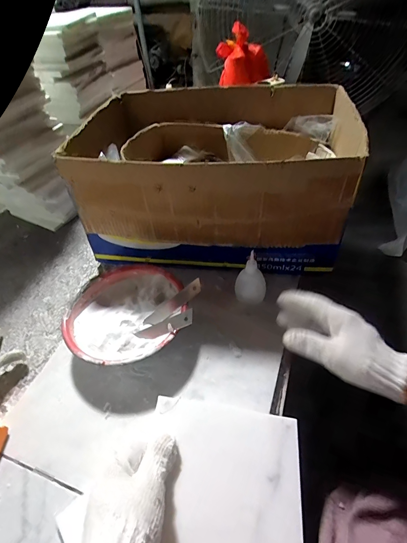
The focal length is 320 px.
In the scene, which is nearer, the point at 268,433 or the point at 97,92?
the point at 268,433

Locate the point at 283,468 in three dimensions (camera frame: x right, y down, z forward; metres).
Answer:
(0.079, 0.195, 0.315)

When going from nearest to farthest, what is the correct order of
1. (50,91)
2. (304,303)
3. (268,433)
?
(268,433) → (304,303) → (50,91)

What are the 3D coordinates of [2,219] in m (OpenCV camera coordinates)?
(-0.457, -0.118, 0.720)

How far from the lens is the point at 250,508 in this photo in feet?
0.966

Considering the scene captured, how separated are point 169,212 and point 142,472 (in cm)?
31.5

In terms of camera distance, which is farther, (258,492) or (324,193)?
(324,193)

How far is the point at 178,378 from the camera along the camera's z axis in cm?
41.3

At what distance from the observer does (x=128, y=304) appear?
461 mm

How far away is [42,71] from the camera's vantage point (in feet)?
2.047

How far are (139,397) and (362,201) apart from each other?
1590 mm

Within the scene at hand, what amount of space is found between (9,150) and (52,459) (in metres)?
0.499

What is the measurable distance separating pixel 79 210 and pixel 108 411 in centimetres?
29.5

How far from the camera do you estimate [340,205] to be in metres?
0.421

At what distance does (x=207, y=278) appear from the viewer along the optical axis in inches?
21.16

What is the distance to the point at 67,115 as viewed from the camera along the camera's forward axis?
0.683m

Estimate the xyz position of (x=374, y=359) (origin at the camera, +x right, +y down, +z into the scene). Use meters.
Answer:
(0.175, 0.091, 0.326)

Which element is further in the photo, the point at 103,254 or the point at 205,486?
the point at 103,254

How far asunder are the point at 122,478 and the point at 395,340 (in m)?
1.307

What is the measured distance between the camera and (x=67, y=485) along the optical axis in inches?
13.39

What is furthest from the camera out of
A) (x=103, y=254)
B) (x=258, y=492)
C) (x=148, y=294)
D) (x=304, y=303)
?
(x=103, y=254)

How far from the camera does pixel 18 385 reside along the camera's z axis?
0.437 m

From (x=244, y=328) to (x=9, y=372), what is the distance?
340 millimetres
